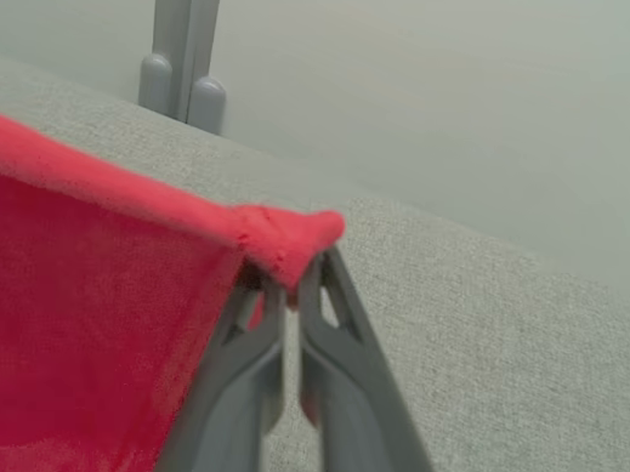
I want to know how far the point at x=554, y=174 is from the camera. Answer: Depth: 25.5 in.
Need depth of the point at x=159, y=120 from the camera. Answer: 15.2 in from the camera.
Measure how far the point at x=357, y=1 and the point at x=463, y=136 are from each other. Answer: Around 7.1 in, point to point.
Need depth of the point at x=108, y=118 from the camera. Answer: Roughly 14.5 in.
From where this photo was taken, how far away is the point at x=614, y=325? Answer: The depth is 13.9 in.
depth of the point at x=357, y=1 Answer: Close to 22.8 in.
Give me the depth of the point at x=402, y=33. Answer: 23.2 in.
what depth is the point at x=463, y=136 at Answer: It's 25.3 in away.
